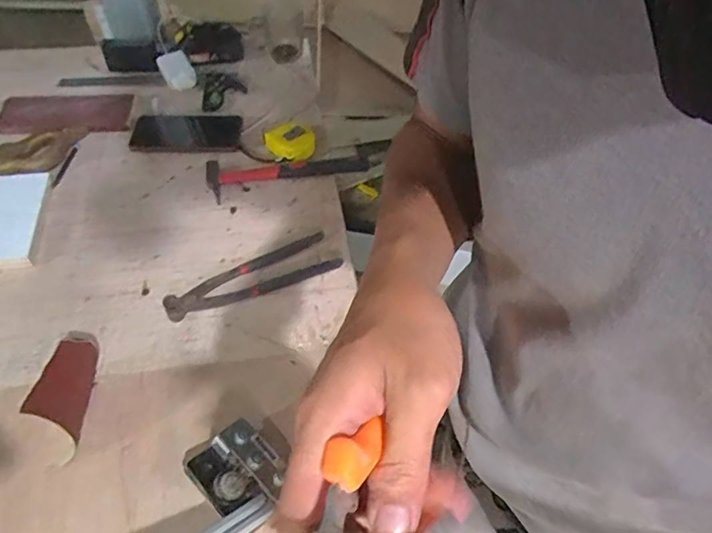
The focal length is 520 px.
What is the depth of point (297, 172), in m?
0.751
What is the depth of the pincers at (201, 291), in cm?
65.1
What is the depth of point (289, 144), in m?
0.769
